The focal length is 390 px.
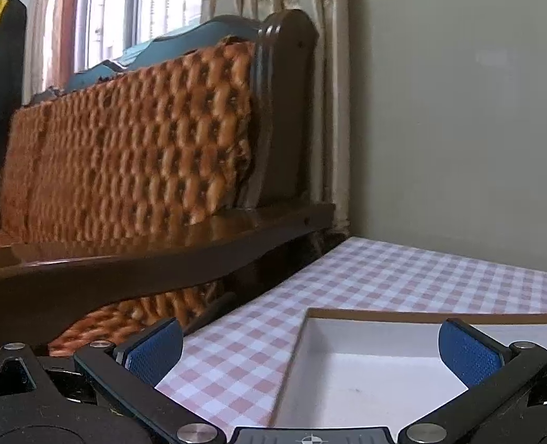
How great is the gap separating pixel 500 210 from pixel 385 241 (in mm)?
222

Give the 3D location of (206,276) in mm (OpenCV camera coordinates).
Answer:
(-77, 62, 445)

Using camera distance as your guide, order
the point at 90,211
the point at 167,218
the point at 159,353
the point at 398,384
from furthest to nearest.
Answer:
the point at 90,211, the point at 167,218, the point at 398,384, the point at 159,353

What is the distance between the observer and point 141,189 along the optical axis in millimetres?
727

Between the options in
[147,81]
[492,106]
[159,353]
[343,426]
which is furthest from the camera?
[147,81]

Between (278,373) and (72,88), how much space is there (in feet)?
3.922

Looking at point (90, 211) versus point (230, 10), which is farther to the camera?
point (90, 211)

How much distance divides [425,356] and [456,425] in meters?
0.291

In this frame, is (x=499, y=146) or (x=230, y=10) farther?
(x=230, y=10)

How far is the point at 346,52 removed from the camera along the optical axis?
0.625 m

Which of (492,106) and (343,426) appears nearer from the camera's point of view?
(343,426)

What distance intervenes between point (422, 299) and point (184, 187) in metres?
0.419

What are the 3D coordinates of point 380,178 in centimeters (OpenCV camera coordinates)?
(19.1, -7.9, 68.0)

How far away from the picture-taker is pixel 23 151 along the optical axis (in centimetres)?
130.2

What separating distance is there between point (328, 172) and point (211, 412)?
0.493 m

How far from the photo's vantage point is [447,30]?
0.541 metres

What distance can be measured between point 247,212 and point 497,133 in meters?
0.410

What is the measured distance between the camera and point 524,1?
1.465 feet

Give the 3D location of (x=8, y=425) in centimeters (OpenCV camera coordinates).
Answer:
(-5.1, 3.8, 5.4)

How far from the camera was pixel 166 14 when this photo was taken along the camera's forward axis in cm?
123.6

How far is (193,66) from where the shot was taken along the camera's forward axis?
0.673m

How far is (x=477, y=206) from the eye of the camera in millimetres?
576

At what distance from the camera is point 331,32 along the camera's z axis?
618 millimetres
